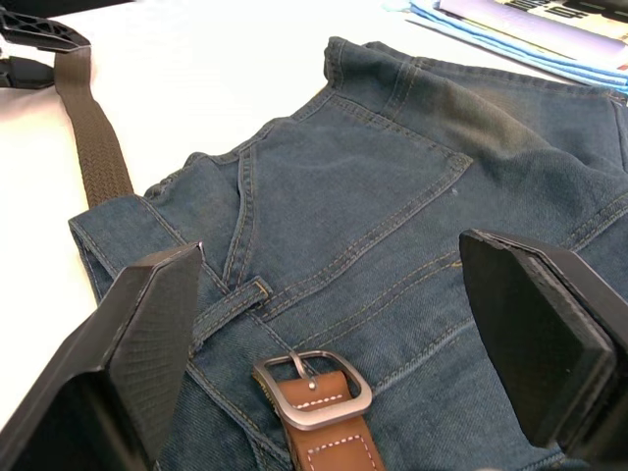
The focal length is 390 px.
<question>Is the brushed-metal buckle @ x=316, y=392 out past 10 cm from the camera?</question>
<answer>Yes.</answer>
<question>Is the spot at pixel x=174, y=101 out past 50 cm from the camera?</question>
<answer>No.</answer>
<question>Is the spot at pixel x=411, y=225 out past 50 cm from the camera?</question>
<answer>No.</answer>
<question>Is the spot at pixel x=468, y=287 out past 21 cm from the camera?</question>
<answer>No.</answer>
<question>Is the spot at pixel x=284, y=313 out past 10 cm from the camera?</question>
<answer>Yes.</answer>
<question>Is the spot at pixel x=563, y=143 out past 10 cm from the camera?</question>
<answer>Yes.</answer>
